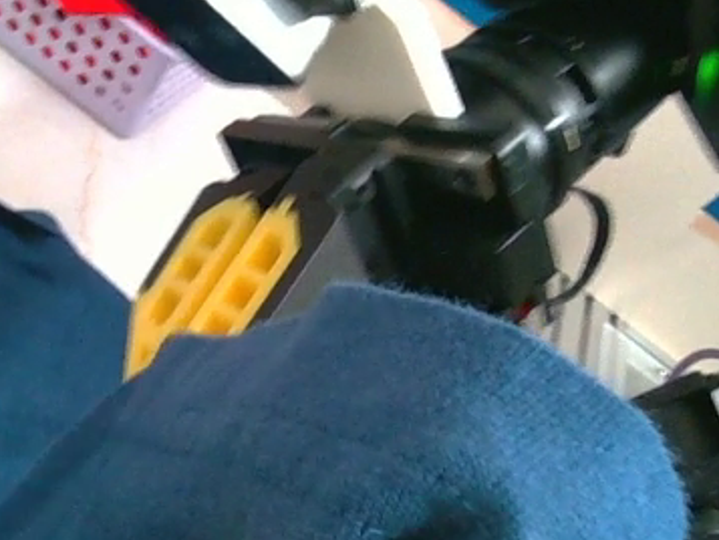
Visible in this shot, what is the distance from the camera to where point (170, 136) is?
56.5cm

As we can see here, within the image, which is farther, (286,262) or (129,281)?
(129,281)

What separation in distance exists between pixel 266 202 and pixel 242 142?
0.109 feet

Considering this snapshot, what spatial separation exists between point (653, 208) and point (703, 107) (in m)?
0.489

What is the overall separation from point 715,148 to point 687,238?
1.660ft

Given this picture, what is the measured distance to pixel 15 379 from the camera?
1.189ft

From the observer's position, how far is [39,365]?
0.376m

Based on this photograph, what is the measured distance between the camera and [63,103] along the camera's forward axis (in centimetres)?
52.1

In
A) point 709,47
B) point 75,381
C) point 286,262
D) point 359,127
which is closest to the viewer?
point 286,262

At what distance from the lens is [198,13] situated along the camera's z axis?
173mm

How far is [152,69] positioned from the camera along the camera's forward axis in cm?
49.4

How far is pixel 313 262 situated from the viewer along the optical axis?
0.182 meters

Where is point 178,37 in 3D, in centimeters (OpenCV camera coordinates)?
(-4.3, -5.5, 18.6)

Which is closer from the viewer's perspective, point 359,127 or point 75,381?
point 359,127

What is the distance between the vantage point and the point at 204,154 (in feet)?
1.884

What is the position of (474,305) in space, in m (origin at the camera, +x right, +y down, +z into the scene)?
(0.028, 0.009, 0.206)

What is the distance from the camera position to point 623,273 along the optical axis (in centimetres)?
75.7

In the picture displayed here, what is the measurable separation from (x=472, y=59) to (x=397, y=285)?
7.2cm

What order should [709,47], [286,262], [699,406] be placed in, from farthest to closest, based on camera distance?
[699,406], [709,47], [286,262]

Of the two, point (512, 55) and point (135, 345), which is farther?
point (512, 55)

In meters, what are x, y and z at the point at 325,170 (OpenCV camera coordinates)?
(-0.009, -0.024, 0.198)

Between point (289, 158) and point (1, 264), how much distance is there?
24.6 cm

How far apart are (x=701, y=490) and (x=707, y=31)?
0.257 meters
